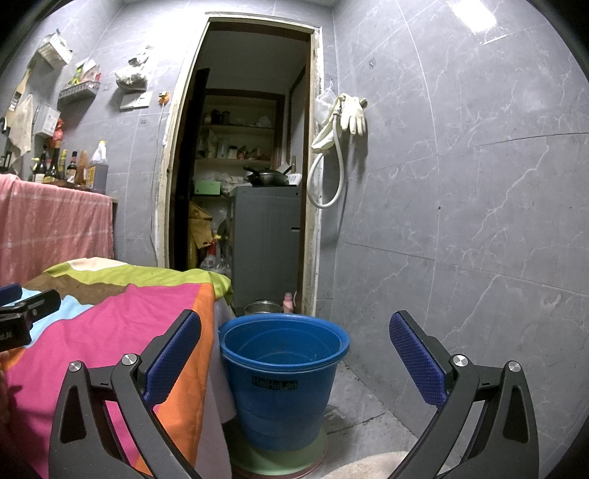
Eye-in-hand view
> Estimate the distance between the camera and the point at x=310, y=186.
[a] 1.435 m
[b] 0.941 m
b
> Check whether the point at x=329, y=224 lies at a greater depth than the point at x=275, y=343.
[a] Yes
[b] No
a
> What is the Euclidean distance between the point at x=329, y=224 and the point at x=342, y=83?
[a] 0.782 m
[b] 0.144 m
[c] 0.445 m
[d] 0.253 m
a
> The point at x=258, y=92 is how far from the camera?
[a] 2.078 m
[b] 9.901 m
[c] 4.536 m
a
